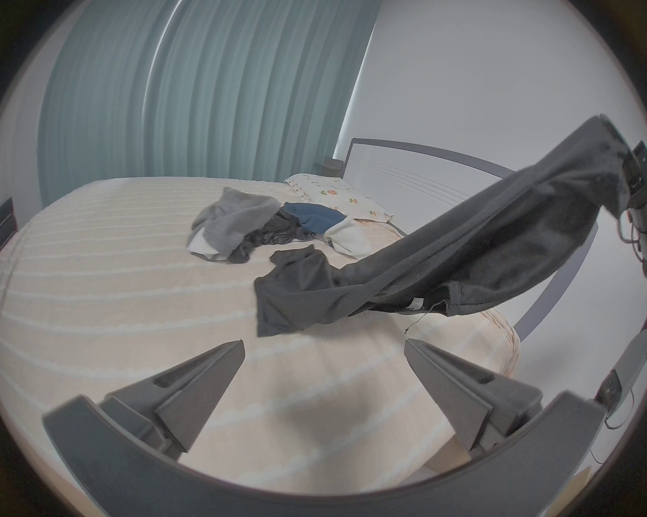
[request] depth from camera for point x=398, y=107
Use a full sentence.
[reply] The estimated depth of point x=398, y=107 from the camera is 31.1 inches.
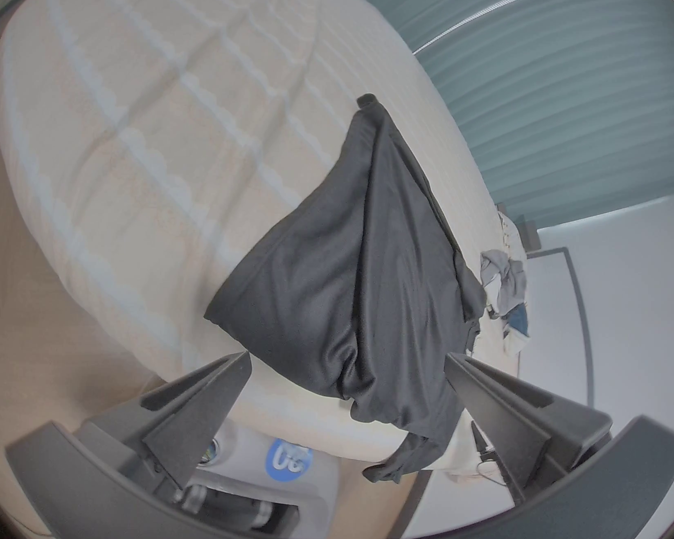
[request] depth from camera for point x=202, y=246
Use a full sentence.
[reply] The estimated depth of point x=202, y=246 from the camera is 5.3 inches.
